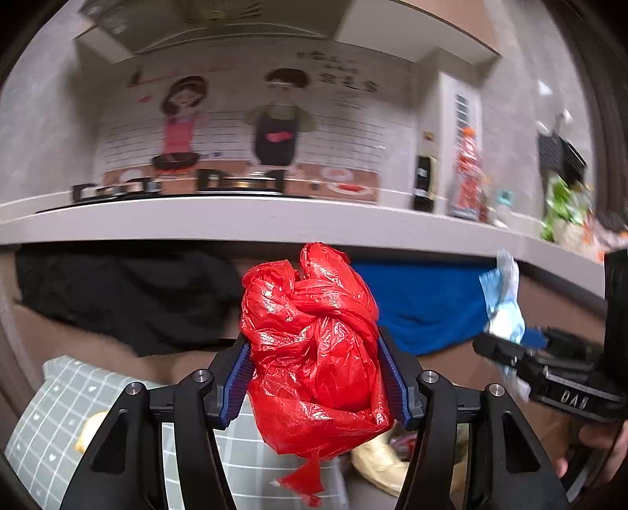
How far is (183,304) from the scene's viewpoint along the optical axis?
30.7cm

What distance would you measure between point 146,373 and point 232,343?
21.0 cm

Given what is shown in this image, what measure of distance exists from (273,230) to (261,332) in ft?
0.669

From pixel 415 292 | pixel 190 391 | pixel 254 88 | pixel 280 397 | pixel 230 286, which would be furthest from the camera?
pixel 254 88

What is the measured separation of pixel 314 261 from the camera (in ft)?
0.373

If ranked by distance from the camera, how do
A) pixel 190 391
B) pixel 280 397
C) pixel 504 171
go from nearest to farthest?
pixel 190 391, pixel 280 397, pixel 504 171

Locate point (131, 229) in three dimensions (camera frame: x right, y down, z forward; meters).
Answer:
(-0.243, -0.047, 0.250)

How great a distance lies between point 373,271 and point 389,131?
2.461 ft

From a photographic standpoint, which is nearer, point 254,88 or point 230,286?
point 230,286

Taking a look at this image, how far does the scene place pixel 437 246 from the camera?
32.3cm

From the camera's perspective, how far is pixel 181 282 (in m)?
0.291

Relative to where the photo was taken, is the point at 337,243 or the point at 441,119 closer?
the point at 337,243

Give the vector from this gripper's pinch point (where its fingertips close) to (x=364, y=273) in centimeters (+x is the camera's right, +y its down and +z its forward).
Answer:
(7.0, -2.3, 20.2)

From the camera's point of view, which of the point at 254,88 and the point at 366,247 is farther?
the point at 254,88

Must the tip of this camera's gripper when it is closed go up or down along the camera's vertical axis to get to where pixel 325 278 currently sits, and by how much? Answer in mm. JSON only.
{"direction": "up", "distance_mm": 29}

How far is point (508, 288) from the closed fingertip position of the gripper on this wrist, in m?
0.159

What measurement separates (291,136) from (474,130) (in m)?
0.700

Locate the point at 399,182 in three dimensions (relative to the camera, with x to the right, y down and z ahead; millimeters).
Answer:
(339, -332, 885)

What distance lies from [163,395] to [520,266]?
1.919 ft

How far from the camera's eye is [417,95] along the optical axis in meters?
0.759

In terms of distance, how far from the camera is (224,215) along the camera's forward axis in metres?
0.268

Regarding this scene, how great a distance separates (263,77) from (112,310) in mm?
887

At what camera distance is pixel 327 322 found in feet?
0.318

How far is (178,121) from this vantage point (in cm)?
68.7

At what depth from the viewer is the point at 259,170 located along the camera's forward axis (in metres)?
0.803

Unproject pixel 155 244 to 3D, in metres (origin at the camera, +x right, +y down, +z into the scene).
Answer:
(-0.221, -0.029, 0.281)

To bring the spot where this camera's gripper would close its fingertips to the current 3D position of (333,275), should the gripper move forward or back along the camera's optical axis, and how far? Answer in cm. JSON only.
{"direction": "back", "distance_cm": 1.9}
